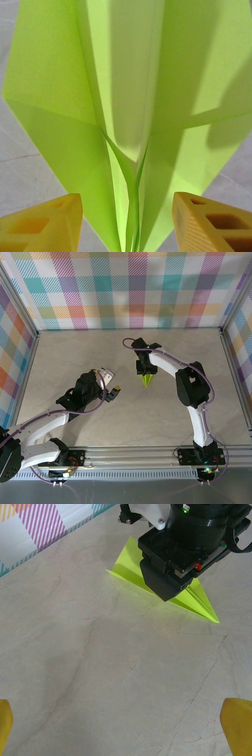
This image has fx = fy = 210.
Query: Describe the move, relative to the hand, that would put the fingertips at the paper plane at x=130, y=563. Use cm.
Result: right 2.8 centimetres, up 2.3 centimetres, forward 29.7 centimetres
